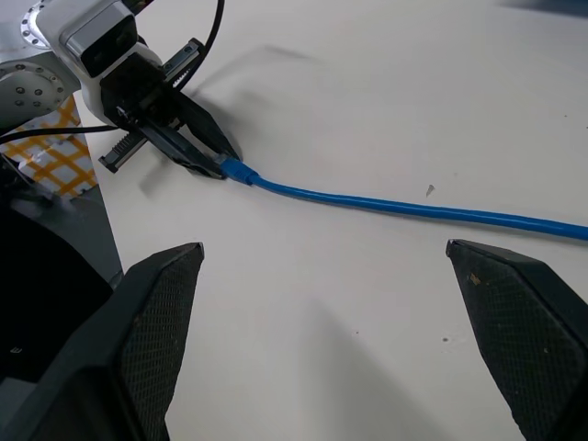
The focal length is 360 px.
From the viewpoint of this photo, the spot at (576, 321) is 6 centimetres away.
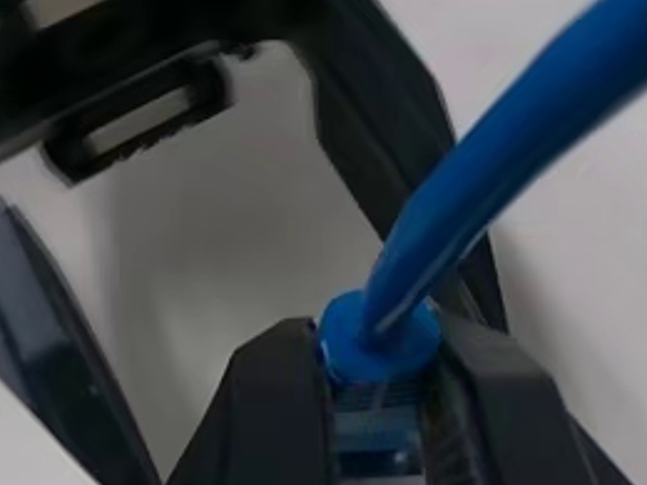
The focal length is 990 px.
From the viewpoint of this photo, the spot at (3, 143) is 16 centimetres away.
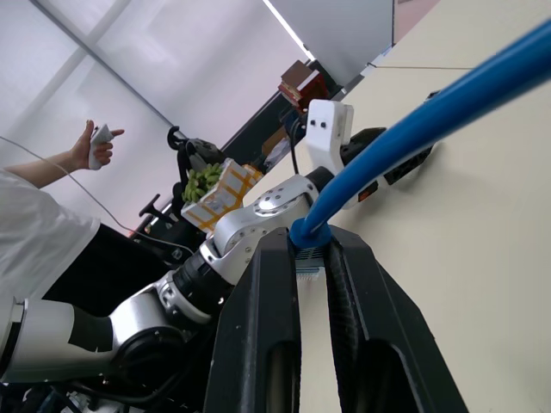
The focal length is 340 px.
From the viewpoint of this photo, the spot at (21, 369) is 27 centimetres away.
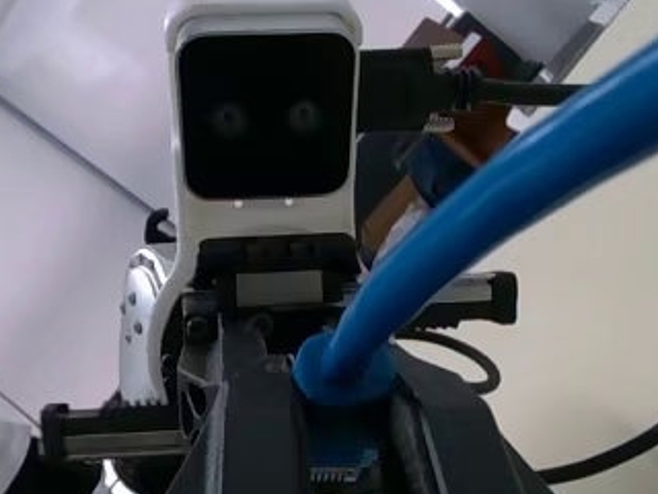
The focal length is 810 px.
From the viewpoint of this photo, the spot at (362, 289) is 7 centimetres away.
